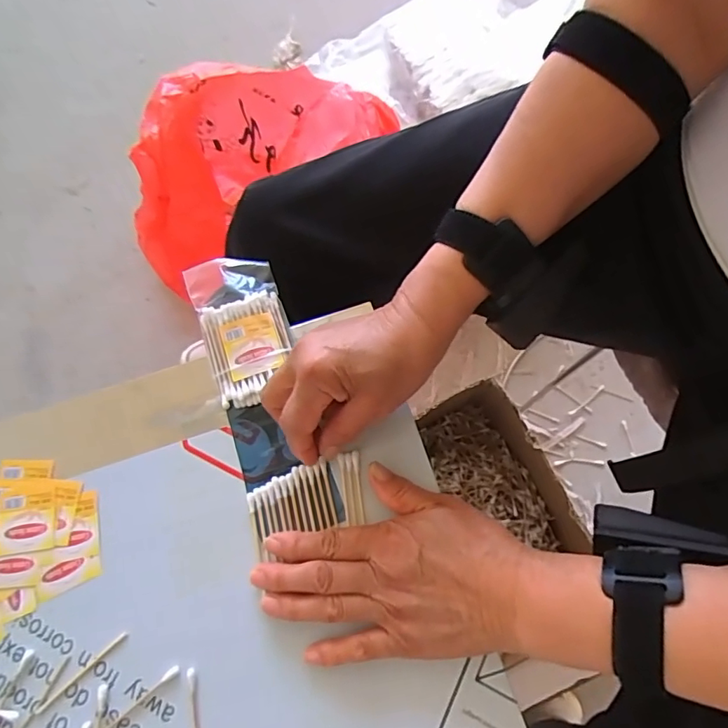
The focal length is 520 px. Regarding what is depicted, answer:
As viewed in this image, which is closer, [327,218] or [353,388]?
[353,388]

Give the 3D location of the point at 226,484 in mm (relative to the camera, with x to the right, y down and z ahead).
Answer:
(-95, 83, 358)

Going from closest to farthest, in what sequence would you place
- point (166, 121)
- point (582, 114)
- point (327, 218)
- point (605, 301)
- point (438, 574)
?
point (582, 114) → point (438, 574) → point (605, 301) → point (327, 218) → point (166, 121)

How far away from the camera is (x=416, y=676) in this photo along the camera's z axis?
31.7cm

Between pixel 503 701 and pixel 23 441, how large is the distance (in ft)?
1.204

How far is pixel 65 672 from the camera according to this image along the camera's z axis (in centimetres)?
32.8

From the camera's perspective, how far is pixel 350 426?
0.319 m

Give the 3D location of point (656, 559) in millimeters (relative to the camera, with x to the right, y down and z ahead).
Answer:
(149, 99, 262)

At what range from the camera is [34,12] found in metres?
1.180

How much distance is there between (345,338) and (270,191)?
0.160 m

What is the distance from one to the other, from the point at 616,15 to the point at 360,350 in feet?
0.676

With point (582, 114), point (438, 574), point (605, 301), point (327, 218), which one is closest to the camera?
point (582, 114)

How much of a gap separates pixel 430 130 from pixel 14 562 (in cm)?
41.5

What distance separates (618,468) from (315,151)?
0.581 metres

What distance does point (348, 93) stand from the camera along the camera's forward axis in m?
0.708

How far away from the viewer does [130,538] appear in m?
0.353

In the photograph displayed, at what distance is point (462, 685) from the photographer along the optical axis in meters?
0.313

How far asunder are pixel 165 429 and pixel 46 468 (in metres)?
0.088

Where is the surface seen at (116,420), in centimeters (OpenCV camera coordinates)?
(-18.0, 4.1, 37.4)

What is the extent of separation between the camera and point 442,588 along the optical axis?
0.297 meters

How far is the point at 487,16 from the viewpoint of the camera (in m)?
0.782

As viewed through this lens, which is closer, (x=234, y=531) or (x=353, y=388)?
(x=353, y=388)

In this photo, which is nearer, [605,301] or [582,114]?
[582,114]
